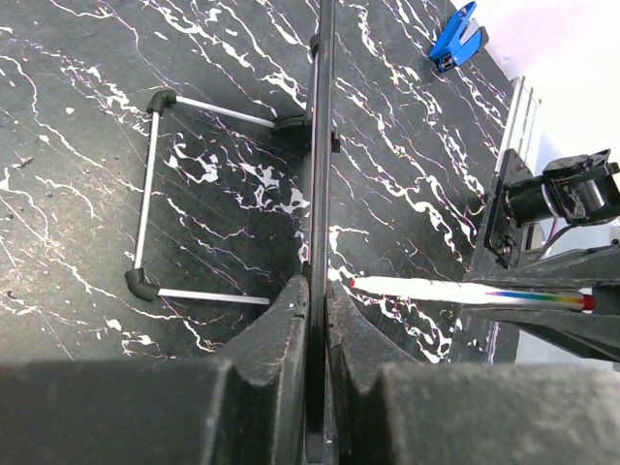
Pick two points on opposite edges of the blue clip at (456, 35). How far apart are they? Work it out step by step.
Physical size ≈ 5.9 cm
Edge pixels: (446, 24), (473, 55)
Size in the image = sqrt((473 - 446)^2 + (55 - 24)^2) = 41 px
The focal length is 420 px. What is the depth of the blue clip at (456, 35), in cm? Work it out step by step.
Depth = focal length * physical size / size in the image = 420 * 5.9 / 41 = 60.4 cm
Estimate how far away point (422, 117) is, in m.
0.532
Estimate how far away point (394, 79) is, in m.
0.513
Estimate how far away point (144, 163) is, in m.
0.303
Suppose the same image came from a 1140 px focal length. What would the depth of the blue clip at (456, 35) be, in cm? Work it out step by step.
Depth = focal length * physical size / size in the image = 1140 * 5.9 / 41 = 164.0 cm
